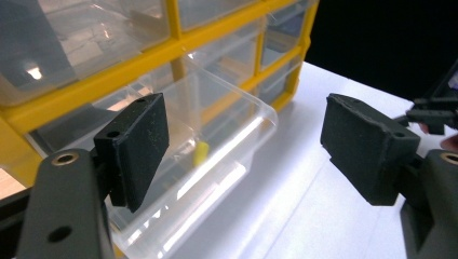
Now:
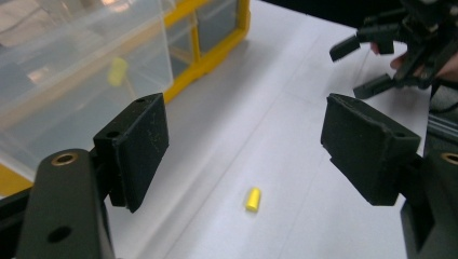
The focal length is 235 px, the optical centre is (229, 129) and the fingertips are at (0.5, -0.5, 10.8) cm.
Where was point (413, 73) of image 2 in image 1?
out of view
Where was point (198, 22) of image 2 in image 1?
[259, 95]
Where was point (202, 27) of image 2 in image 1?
[261, 98]
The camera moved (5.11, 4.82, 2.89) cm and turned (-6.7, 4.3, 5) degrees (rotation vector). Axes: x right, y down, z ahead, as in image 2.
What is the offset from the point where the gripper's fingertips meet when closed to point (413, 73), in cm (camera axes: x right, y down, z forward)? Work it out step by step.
Same point in image 1: out of view, so can't triangulate
Depth by eye ≈ 26.5 cm
Right of the camera ≈ 21.0 cm
Down from the camera ≈ -6.4 cm
From the fingertips = (right, down, depth) − fingertips = (21.0, -6.4, 26.5) − (0.5, -0.5, 10.8) = (20.5, -5.9, 15.7) cm
Between the fingers? no
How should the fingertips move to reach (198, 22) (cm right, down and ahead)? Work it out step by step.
Same point in image 1: (259, 95)
Lens distortion: small
Without the rotation = (259, 95) rotated by (6.7, -4.3, -5) degrees = (237, 65)
Shift in y = 65 − 22 = 43 px
Pixels from centre = 65 − 129 = -64 px
Depth = (focal length × move down − pixels from centre × move ahead) ÷ shift = (235 × 4.82 − (-64) × 2.89) ÷ 43 = (1132.7 − (-184.96)) ÷ 43 = 1317.66 ÷ 43 = 30.6 cm
Right of the camera ≈ -4.1 cm
Down from the camera ≈ -14.2 cm
From the fingertips = (right, down, depth) − fingertips = (-4.1, -14.2, 30.6) − (0.5, -0.5, 10.8) = (-4.6, -13.7, 19.8) cm
Between the fingers? no
